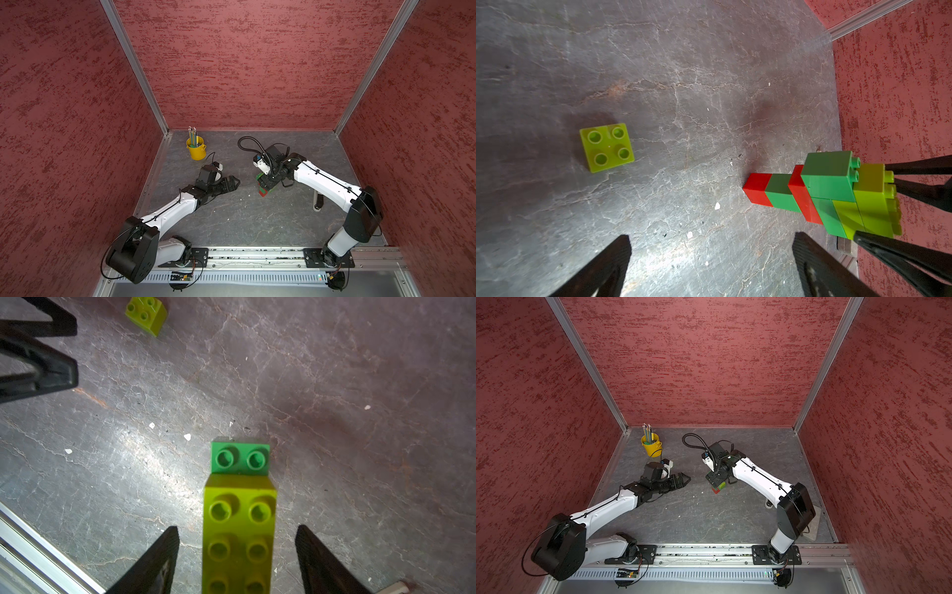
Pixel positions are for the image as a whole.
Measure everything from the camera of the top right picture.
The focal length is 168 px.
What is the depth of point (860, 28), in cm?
60.2
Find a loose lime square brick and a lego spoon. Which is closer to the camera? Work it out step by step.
Loose lime square brick: pixel (606, 147), depth ≈ 13.1 cm
Lego spoon: pixel (829, 185), depth ≈ 15.6 cm
Comparison: 13.1 < 15.6
Closer: loose lime square brick
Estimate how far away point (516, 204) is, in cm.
11.2
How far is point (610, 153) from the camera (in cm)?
13.1
